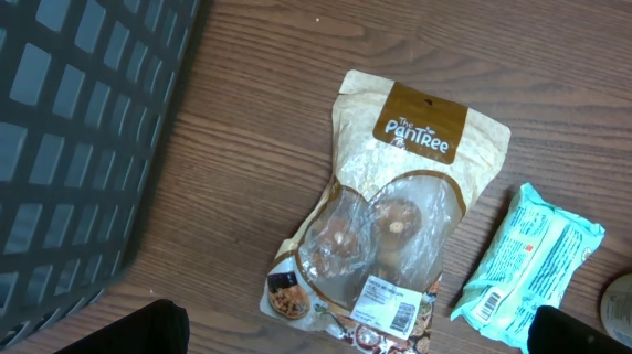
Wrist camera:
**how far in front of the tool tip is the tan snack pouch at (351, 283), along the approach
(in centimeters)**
Measured along the approach axis, the fingertips are short of the tan snack pouch at (351, 283) by 15.3 centimeters.

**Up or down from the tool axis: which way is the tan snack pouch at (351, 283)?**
In the gripper's own frame, the vertical direction toward the tan snack pouch at (351, 283) is down.

